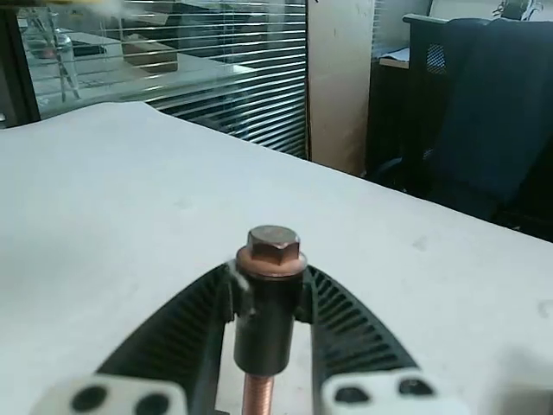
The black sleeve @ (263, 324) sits 12.3 cm from the camera.
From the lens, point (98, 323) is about 27.4 cm away.
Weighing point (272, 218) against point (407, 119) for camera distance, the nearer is point (272, 218).
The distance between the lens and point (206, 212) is 42.1 cm.
